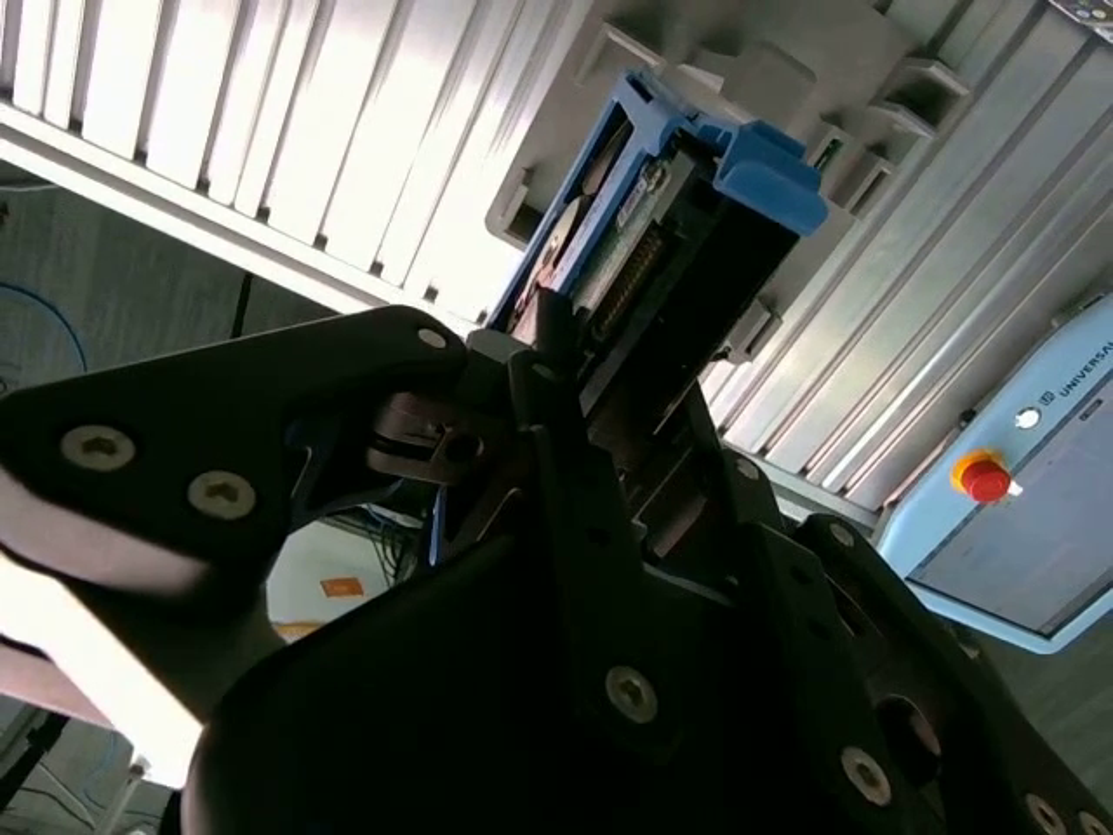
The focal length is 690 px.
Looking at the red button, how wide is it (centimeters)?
around 3.2 centimeters
